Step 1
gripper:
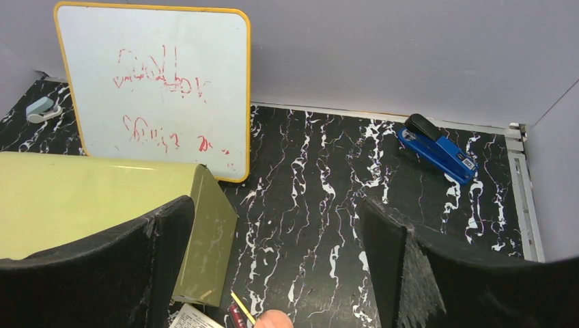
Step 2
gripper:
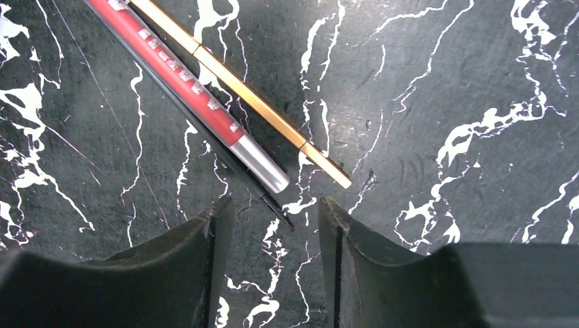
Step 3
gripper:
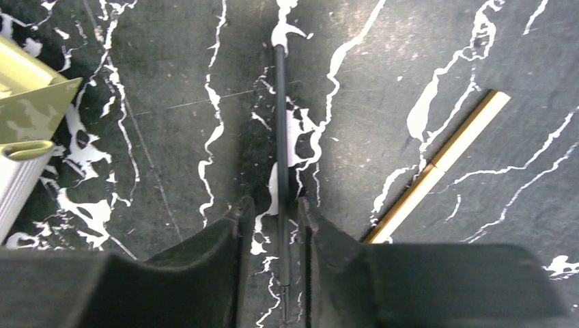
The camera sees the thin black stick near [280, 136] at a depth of 137 millimeters.
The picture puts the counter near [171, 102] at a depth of 132 millimeters.
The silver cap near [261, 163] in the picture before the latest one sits 167 millimeters from the camera.
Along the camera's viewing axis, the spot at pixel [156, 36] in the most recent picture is 121 millimeters out.
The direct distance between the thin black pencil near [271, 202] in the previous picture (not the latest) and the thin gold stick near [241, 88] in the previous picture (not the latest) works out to 75 millimeters.
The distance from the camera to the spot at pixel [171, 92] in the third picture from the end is 498 millimeters.
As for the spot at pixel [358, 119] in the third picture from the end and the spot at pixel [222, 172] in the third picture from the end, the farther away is the spot at pixel [358, 119] in the third picture from the end.
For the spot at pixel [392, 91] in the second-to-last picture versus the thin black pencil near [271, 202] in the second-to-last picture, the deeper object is the thin black pencil near [271, 202] in the second-to-last picture.
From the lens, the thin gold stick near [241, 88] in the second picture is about 154 millimeters away.
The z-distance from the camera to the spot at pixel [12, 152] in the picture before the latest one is 170 millimeters.
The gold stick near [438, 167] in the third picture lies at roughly 140 millimeters from the camera.
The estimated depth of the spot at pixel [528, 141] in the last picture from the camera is 136 millimeters.
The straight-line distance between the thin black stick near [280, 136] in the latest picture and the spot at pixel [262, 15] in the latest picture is 51 millimeters.
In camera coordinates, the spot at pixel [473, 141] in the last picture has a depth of 137 millimeters.
